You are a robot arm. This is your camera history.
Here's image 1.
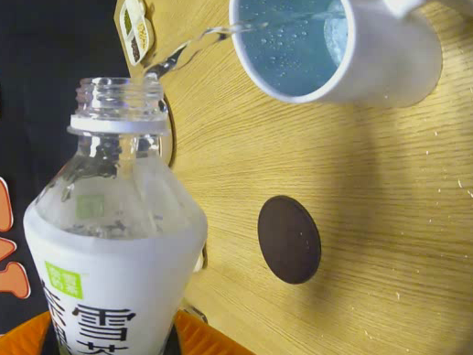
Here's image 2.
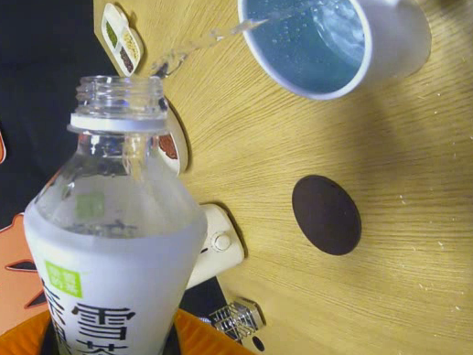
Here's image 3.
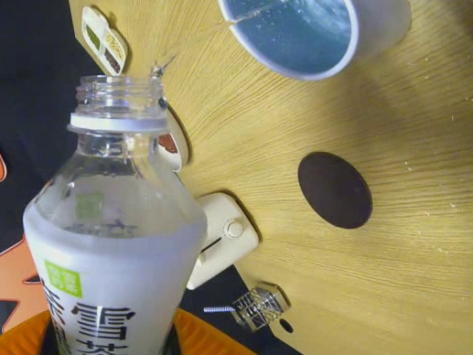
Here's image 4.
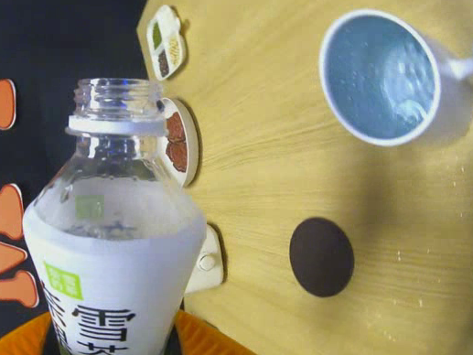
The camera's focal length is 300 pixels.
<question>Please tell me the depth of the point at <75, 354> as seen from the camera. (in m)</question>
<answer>Approx. 0.086 m</answer>
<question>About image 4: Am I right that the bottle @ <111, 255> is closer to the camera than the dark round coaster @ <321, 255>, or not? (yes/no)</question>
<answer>Yes</answer>
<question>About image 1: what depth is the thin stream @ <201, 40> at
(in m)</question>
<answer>Approx. 0.389 m</answer>
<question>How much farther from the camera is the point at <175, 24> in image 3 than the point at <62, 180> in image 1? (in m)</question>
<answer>0.284 m</answer>
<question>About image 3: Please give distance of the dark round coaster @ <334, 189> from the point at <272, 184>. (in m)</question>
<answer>Approx. 0.119 m</answer>
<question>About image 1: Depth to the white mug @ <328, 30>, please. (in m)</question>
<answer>Approx. 0.177 m</answer>
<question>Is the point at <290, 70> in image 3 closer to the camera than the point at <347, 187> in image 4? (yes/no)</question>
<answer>Yes</answer>
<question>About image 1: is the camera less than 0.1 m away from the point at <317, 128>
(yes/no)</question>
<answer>No</answer>
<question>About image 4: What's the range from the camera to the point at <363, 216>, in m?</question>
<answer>Approx. 0.290 m</answer>
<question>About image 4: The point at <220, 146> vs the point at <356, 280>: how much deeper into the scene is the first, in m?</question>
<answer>Approx. 0.214 m</answer>
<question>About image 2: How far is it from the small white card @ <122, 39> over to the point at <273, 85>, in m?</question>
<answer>Approx. 0.391 m</answer>
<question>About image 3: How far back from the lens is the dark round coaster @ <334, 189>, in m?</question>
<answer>Approx. 0.349 m</answer>
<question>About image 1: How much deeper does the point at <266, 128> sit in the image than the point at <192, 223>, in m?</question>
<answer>Approx. 0.247 m</answer>
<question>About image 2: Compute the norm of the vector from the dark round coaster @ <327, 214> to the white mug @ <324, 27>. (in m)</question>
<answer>Approx. 0.230 m</answer>
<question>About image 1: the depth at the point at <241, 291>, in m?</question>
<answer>Approx. 0.436 m</answer>
